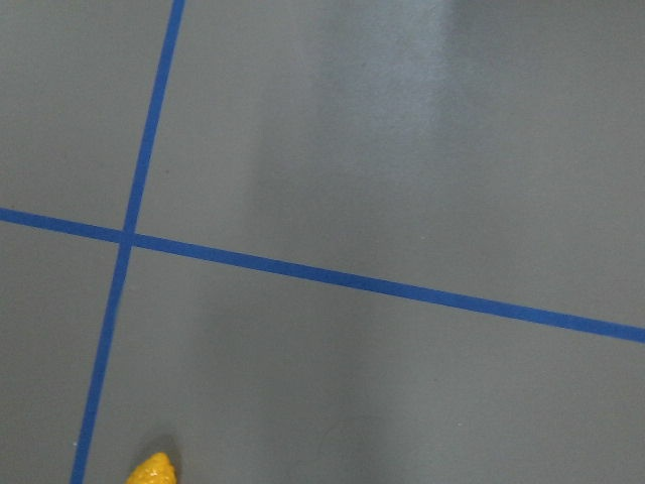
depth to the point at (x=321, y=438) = 336 mm
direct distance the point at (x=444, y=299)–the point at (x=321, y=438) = 134 mm
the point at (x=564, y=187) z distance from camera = 336 mm
